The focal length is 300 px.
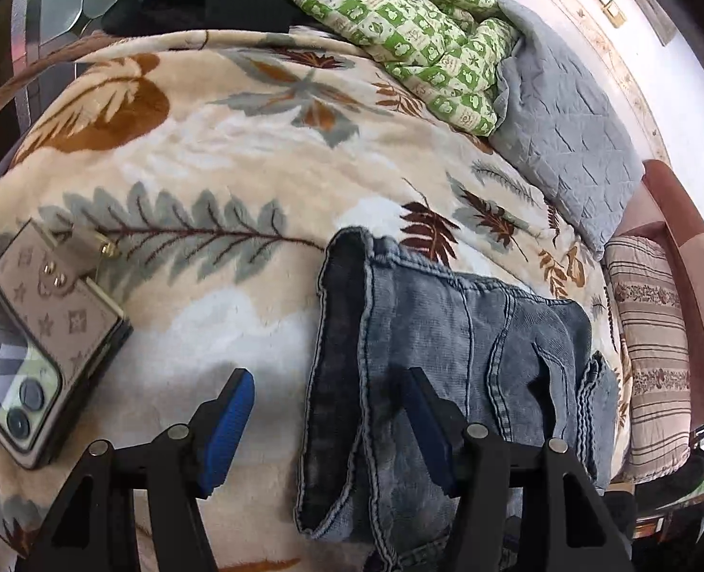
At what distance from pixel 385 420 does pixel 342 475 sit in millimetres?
30

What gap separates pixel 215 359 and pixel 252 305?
32 millimetres

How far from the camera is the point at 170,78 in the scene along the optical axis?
14.5cm

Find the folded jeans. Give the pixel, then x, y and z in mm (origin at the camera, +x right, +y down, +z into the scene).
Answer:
(443, 366), at (44, 38, 131)

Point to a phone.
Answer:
(22, 357)

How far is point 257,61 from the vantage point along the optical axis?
0.629ft

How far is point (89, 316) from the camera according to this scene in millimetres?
77

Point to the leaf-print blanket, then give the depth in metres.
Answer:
(228, 141), 0.172 metres

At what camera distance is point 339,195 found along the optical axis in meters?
0.199

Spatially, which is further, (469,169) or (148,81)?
(469,169)

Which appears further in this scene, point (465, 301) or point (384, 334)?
point (465, 301)

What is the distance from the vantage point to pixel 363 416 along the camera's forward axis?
0.106 metres

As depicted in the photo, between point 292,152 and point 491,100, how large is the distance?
440 mm

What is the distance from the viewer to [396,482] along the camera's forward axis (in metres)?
0.100

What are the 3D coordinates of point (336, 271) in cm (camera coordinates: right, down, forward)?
(-0.7, -0.7, 14.4)

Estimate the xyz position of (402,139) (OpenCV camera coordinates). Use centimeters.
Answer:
(5.6, -15.5, 28.4)

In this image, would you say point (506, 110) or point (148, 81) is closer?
point (148, 81)

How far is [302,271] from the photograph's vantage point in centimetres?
15.7

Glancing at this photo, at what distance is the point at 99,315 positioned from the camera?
0.260 feet

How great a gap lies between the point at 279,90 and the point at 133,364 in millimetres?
242
